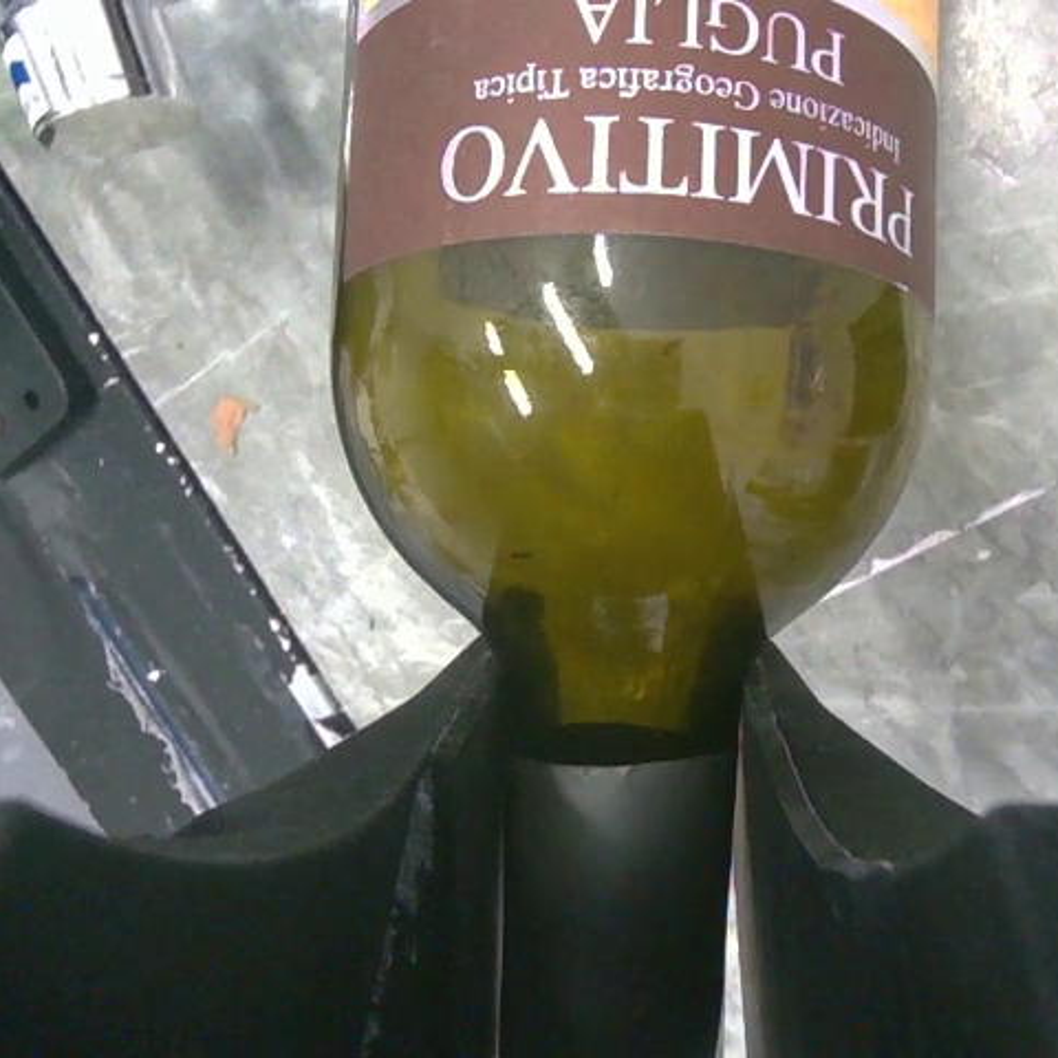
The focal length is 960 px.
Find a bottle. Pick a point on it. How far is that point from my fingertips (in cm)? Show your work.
Where the fingertips would meet: at (630, 645), depth: about 14.9 cm
Bottle: at (640, 263), depth: about 9.2 cm
Forward = object depth - fingertip depth = 9.2 - 14.9 = -5.7 cm
Right of the fingertips: about 0.3 cm
Down from the fingertips: about -4.4 cm
Distance = sqrt(forward^2 + right^2 + down^2) = sqrt((-5.7)^2 + 0.3^2 + (-4.4)^2) = 7.2 cm
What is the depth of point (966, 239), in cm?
21.4
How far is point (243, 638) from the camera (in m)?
0.305
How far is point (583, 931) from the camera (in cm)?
10.6
